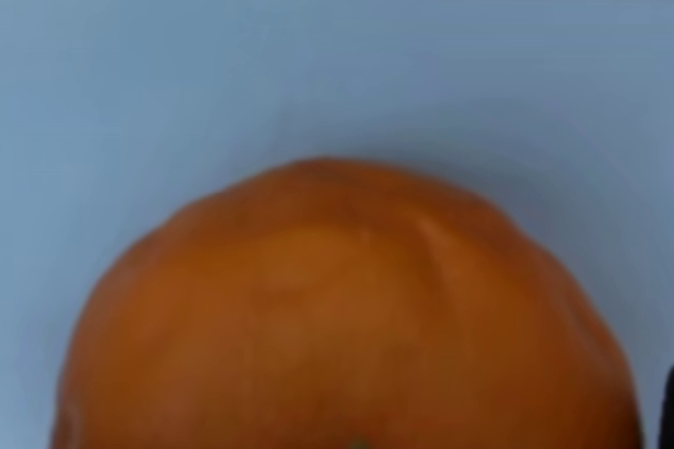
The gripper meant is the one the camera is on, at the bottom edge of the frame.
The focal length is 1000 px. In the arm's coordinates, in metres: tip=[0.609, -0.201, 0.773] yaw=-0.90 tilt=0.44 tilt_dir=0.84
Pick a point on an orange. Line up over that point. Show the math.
Orange: pixel (344, 350)
Where the gripper would land: (262, 429)
Error right in the image: about 0.009 m
Error up in the image: about 0.010 m
Image right, in the arm's axes = (cos(yaw), sin(yaw)) = (cos(-0.90), sin(-0.90)) = (0.622, -0.783)
Image up, in the arm's axes = (-sin(yaw), cos(yaw)) = (0.783, 0.622)
Move = error right * image right + error up * image up = 0.009 * (0.622, -0.783) + 0.010 * (0.783, 0.622) = (0.013, -0.001) m
New position = tip + move = (0.609, -0.201) + (0.013, -0.001) = (0.622, -0.202) m
Length of the move = sqrt(0.013^2 + (-0.001)^2) = 0.013 m
Lined up to begin with (within 0.02 m)? 0.013 < 0.02, so yes
